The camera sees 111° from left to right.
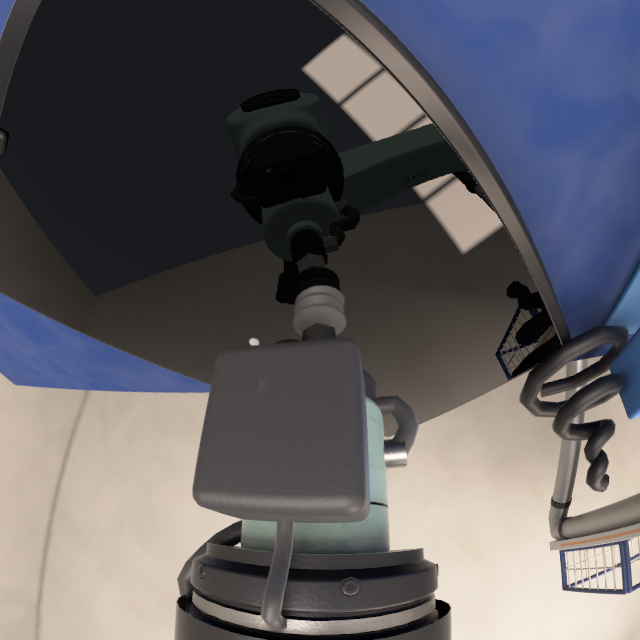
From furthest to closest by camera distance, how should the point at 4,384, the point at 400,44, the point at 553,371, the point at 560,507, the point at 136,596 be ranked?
the point at 4,384 > the point at 136,596 > the point at 560,507 > the point at 553,371 > the point at 400,44

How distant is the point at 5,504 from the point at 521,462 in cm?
272.6

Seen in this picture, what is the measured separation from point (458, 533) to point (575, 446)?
2.718 feet

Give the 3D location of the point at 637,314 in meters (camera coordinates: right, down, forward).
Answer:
(0.259, -0.004, 0.179)

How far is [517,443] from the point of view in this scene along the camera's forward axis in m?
1.285

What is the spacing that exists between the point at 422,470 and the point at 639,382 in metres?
1.346

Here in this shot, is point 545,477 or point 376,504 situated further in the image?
point 545,477

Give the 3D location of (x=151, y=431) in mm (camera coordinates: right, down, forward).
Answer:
(-975, 645, 1658)

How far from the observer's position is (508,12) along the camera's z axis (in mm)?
67

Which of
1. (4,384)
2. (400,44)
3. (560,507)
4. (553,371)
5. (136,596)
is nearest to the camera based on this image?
(400,44)

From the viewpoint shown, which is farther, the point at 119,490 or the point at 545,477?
the point at 119,490

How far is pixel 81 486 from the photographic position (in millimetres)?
1455

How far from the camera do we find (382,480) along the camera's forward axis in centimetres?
7.7

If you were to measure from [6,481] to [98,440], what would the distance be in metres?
0.696

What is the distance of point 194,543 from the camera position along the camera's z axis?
122.8 cm

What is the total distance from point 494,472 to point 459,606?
624 millimetres

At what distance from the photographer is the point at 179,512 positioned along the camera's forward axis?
1337 mm

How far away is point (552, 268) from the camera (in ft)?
0.530

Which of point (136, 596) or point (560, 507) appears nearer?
point (560, 507)

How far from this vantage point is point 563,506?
0.546m

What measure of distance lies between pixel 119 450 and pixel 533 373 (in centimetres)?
207.6

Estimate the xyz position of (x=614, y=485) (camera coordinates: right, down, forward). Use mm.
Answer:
(1428, 803, 991)

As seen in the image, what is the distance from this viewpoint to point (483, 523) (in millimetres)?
1098
